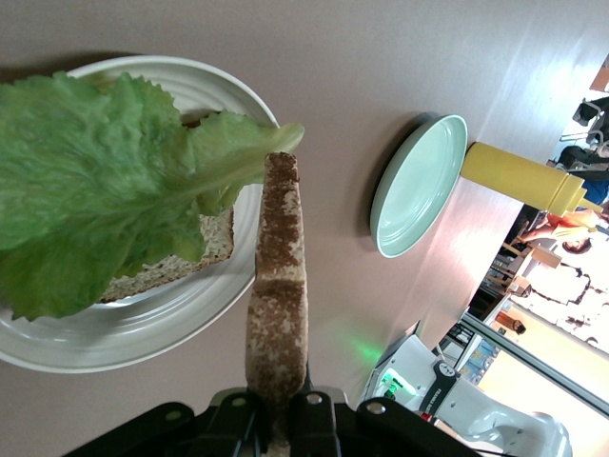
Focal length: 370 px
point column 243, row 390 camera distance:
0.12m
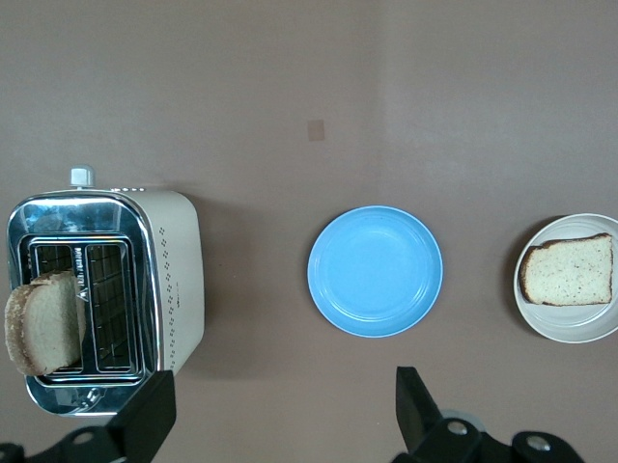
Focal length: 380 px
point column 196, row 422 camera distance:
0.60m
